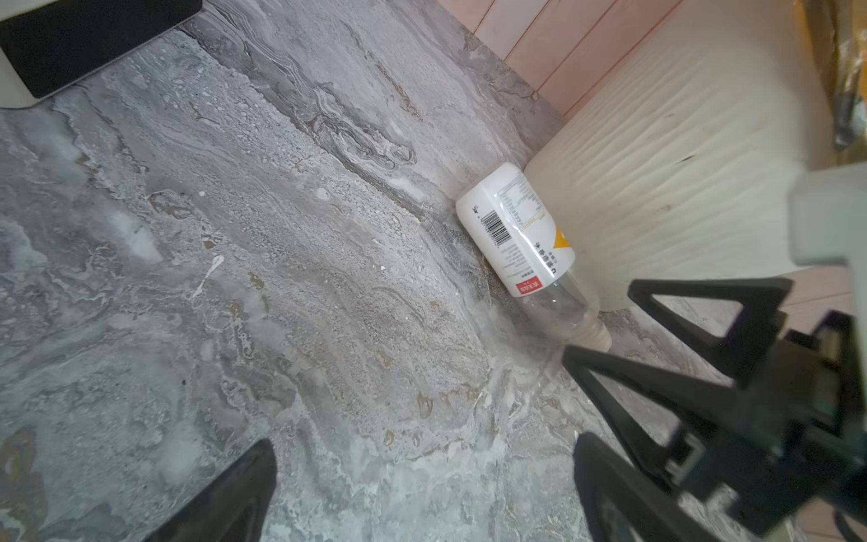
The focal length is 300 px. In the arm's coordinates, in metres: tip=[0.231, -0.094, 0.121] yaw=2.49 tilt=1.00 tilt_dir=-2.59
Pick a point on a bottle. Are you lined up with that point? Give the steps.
Bottle: pixel (507, 221)
Spot straight below the gripper: (329, 445)
Error right in the picture ~ 0.107 m
Error up in the picture ~ 0.148 m
Picture right, in the arm's axes = (cos(yaw), sin(yaw)) = (cos(2.49), sin(2.49)) = (-0.795, 0.606)
Picture up, in the arm's axes = (-sin(yaw), cos(yaw)) = (-0.606, -0.795)
Move = error right * picture right + error up * picture up = 0.107 * (-0.795, 0.606) + 0.148 * (-0.606, -0.795) = (-0.175, -0.053) m
Goal = tip + move = (0.231, -0.094) + (-0.175, -0.053) = (0.056, -0.147) m
Length of the move = sqrt((-0.175)**2 + (-0.053)**2) = 0.183 m
Lined up (within 0.02 m)? 0.183 >= 0.02, so no
